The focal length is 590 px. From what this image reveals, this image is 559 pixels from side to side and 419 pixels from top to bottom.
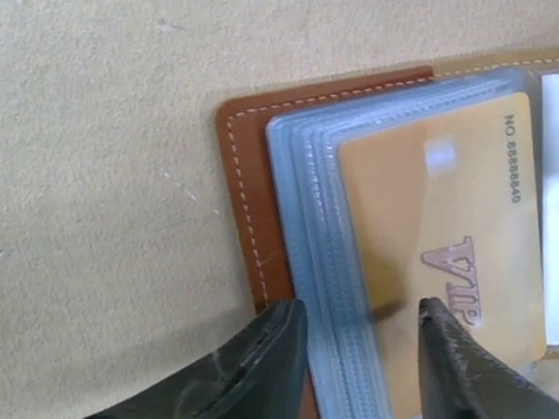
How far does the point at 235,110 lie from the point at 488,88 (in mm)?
63

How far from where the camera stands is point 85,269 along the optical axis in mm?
149

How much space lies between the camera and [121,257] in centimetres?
15.0

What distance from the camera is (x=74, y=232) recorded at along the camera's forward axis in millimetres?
146

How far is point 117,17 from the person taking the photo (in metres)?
0.134

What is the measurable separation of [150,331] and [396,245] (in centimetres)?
6.6

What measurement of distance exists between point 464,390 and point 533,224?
90 mm

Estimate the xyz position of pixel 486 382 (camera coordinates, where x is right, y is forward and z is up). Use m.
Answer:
(0.031, 0.084, -0.026)

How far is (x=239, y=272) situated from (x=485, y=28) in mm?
93

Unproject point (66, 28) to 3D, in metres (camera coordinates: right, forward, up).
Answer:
(-0.043, 0.133, 0.038)

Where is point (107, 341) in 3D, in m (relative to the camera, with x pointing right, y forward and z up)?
(-0.041, 0.156, -0.033)

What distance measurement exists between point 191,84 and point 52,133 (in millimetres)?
31

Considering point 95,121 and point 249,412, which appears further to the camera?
point 95,121

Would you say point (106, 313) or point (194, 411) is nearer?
point (194, 411)

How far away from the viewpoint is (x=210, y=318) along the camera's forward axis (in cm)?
16.0

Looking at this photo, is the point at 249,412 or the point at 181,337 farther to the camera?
the point at 181,337

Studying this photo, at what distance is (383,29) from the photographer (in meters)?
0.147

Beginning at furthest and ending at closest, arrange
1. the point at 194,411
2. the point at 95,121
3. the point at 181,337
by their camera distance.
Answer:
the point at 181,337 > the point at 95,121 > the point at 194,411

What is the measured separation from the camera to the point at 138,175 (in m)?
0.145

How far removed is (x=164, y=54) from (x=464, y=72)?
3.05 inches

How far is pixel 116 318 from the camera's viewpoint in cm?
15.5

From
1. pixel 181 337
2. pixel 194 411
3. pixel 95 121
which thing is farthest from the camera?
pixel 181 337

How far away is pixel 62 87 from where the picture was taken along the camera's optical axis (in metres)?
0.136
